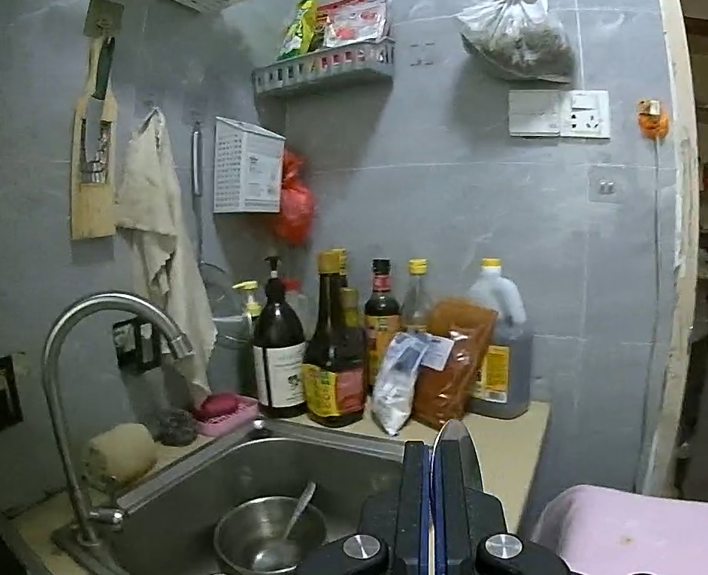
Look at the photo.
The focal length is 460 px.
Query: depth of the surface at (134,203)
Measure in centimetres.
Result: 59.1 centimetres.
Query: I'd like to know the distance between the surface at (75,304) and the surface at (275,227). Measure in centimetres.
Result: 50.7 centimetres.
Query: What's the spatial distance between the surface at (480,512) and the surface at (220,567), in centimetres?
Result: 61.7 centimetres.
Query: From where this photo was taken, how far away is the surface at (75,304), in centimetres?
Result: 38.3 centimetres.
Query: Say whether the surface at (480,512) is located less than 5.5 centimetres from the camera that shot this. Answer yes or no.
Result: No.
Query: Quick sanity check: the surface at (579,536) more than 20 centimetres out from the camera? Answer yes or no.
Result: Yes.
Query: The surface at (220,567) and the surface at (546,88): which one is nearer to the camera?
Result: The surface at (220,567).
